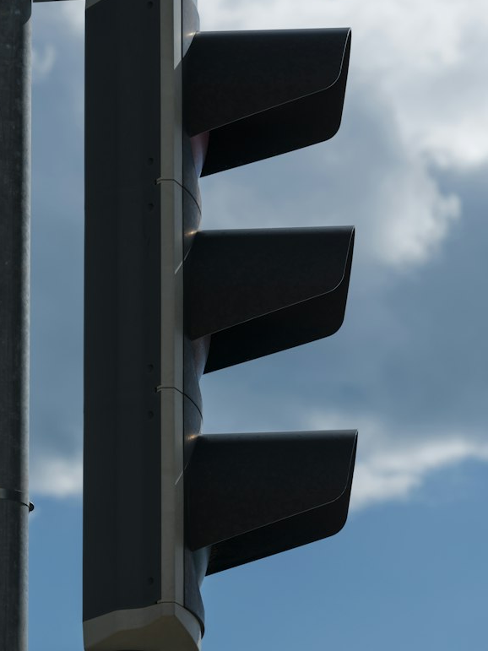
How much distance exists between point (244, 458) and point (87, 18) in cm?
165

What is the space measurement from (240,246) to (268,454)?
74 centimetres

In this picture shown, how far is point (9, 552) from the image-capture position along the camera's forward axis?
10024mm

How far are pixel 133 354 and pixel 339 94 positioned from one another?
4.42 ft

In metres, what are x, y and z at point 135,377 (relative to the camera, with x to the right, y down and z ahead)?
(-0.30, 0.15, 9.99)

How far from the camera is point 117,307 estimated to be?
10.2m

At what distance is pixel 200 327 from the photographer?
407 inches

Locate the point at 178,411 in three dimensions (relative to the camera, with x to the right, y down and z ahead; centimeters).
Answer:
(-18, 24, 993)

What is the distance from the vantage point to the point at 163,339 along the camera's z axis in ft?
33.0

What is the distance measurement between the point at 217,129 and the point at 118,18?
21.4 inches

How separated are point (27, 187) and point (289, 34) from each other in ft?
3.05

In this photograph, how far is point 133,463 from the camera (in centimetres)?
987

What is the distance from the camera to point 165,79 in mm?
10523

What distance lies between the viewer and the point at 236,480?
32.6ft

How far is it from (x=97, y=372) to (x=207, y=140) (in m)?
1.31

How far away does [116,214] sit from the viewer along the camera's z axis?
34.0 ft

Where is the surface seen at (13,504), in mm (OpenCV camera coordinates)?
(-652, 505, 10128)

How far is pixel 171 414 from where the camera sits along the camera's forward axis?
9.88m
